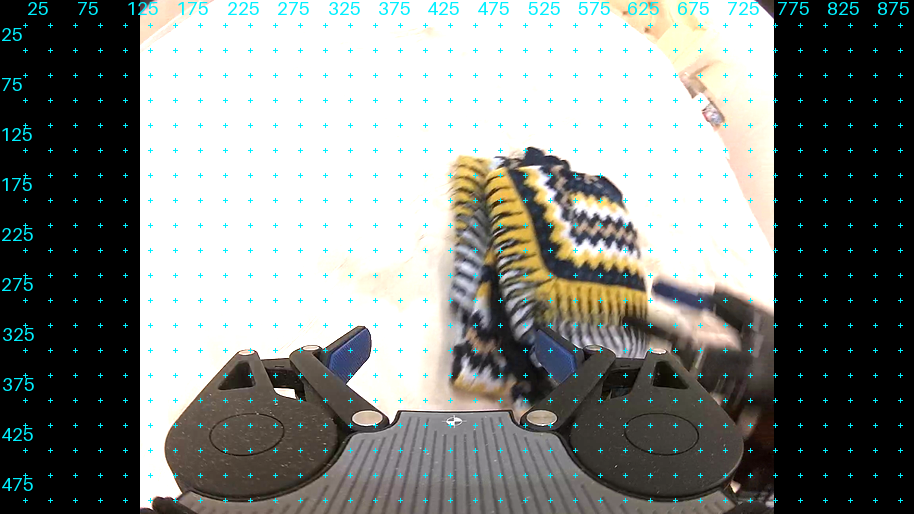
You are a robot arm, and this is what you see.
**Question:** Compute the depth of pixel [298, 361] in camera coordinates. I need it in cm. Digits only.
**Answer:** 8.1

